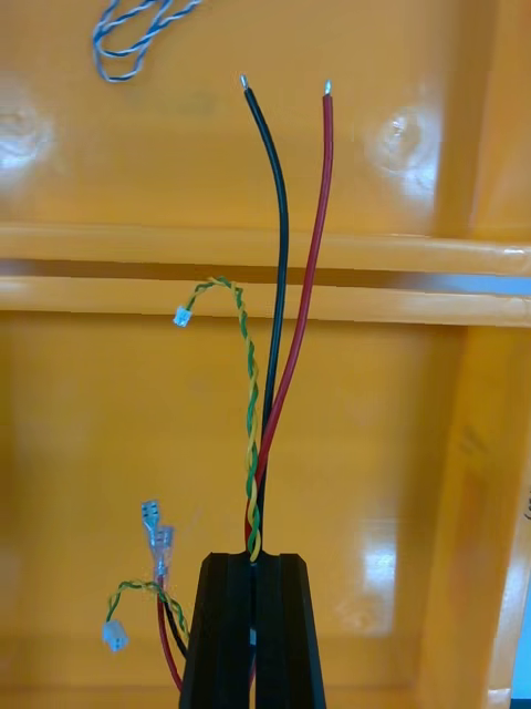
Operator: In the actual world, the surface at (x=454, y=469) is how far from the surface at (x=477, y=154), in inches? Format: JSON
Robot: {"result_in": 7}
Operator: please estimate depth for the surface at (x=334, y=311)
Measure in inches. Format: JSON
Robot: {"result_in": 8}
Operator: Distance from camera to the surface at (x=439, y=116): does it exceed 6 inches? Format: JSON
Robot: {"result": true}
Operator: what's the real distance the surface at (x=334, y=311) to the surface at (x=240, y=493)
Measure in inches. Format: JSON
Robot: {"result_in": 6}
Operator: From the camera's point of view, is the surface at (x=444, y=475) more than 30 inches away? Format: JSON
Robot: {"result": false}
